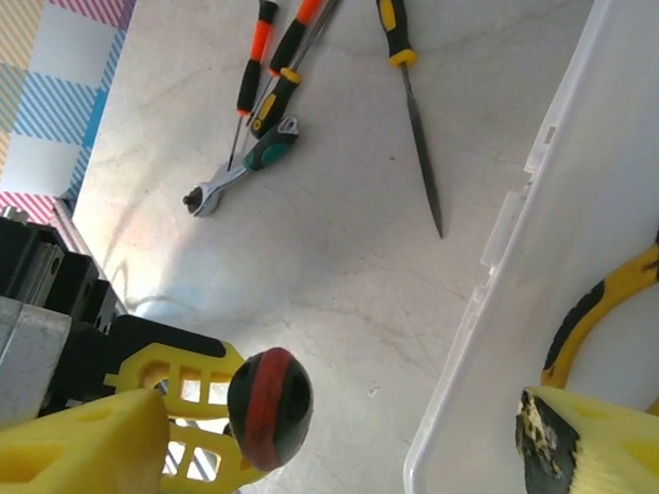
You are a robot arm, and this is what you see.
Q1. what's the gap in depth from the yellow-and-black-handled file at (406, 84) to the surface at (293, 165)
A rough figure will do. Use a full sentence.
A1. Seen from the camera, the surface at (293, 165) lies further off than the yellow-and-black-handled file at (406, 84) by about 0.07 meters.

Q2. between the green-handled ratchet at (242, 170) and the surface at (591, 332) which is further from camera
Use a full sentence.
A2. Of the green-handled ratchet at (242, 170) and the surface at (591, 332), the more remote from the camera is the green-handled ratchet at (242, 170).

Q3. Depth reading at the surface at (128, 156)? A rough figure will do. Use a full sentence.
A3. The surface at (128, 156) is at a depth of 0.56 meters.

